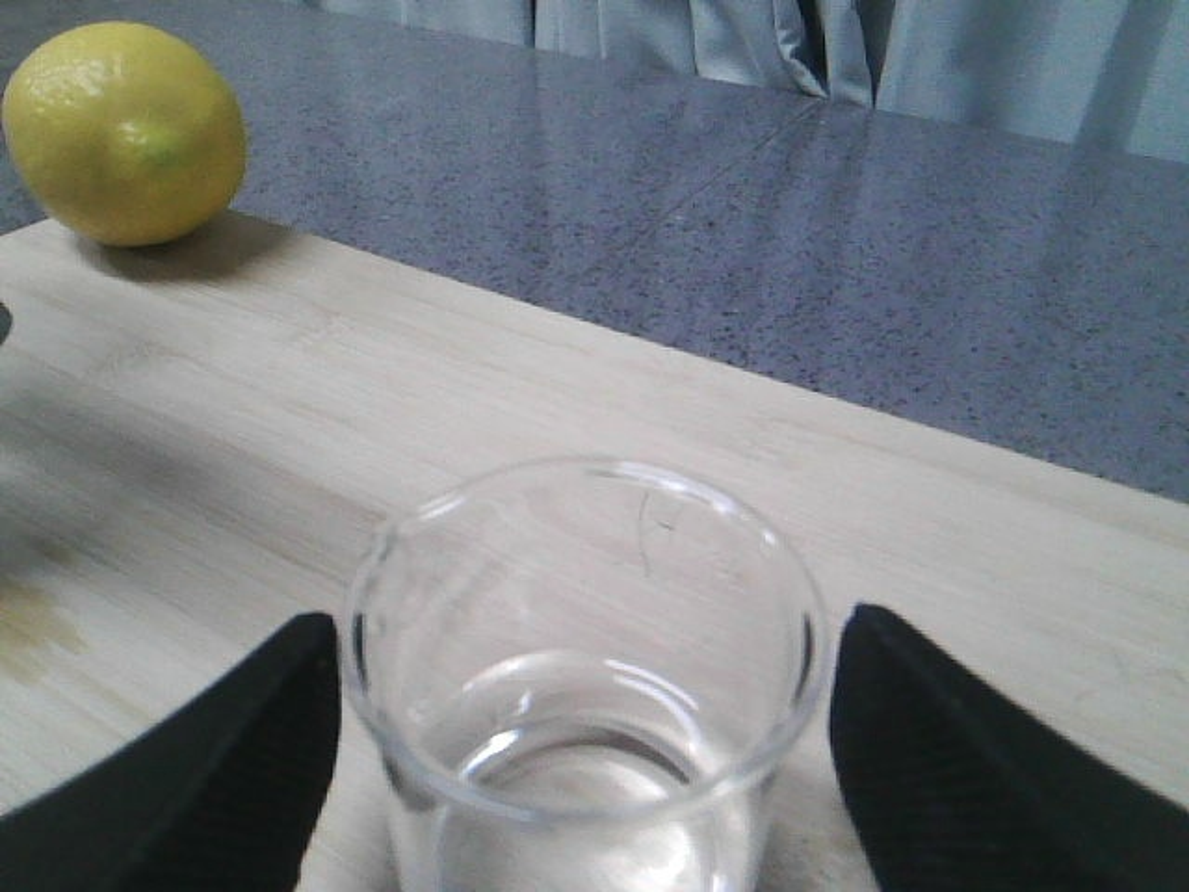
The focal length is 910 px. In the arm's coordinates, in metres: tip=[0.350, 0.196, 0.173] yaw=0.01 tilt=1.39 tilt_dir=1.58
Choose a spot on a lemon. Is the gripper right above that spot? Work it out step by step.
Lemon: pixel (125, 138)
Where the gripper would land: (607, 806)
Error right in the picture: about -0.127 m
Error up in the picture: about 0.172 m
Picture right, in the arm's axes = (cos(yaw), sin(yaw)) = (cos(0.01), sin(0.01)) = (1.000, 0.010)
Picture up, in the arm's axes = (-sin(yaw), cos(yaw)) = (-0.010, 1.000)
Move = error right * picture right + error up * picture up = -0.127 * (1.000, 0.010) + 0.172 * (-0.010, 1.000) = (-0.129, 0.171) m
Goal = tip + move = (0.350, 0.196) + (-0.129, 0.171) = (0.221, 0.367) m
Distance to move = sqrt((-0.129)^2 + 0.171^2) = 0.214 m
Lined up (within 0.02 m)? 0.214 >= 0.02, so no
